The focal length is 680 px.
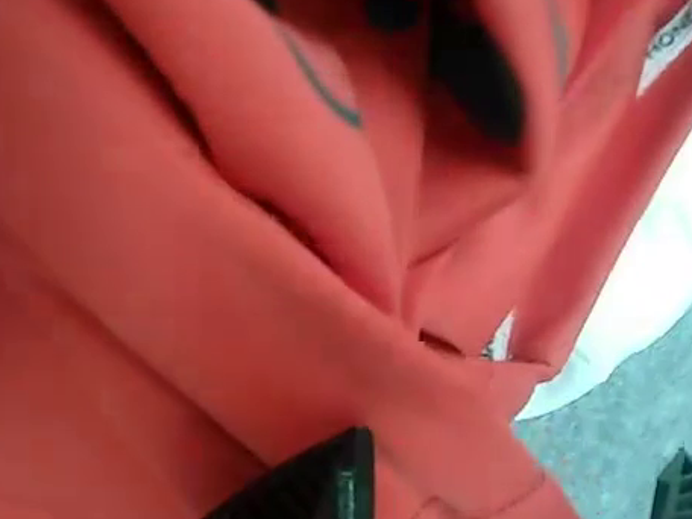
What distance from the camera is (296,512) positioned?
0.339ft

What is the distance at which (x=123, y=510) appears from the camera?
15.3cm

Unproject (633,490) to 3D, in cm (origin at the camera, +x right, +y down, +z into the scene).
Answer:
(10.2, 8.2, 23.2)

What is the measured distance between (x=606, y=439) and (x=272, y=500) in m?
0.15

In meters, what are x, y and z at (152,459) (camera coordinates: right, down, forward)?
(-0.041, 0.043, 0.150)

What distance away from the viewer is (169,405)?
14.6 centimetres

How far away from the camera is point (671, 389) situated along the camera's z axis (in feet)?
0.75

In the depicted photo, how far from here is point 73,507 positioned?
0.15m

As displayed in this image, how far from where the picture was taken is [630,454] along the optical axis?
227 mm

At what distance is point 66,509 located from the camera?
0.15 metres

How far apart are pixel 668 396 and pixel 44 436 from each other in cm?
19.3

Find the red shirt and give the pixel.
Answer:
(137, 264)

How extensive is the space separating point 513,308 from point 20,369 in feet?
0.37

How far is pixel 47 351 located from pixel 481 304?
0.10 m

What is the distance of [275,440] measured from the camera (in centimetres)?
14.5
